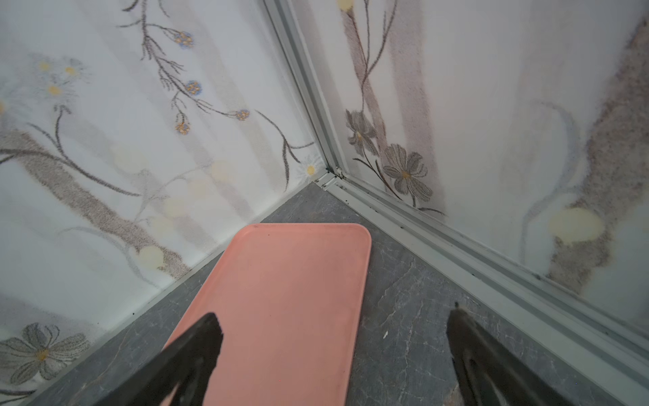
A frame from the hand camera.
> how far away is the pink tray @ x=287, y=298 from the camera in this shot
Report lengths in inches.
12.7 inches
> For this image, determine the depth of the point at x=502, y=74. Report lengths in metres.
0.193 metres
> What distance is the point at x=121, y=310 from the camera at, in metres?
0.420 metres
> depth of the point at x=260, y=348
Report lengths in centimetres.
28.8 centimetres
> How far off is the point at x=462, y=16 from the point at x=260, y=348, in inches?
15.3 inches
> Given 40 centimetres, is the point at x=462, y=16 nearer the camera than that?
yes
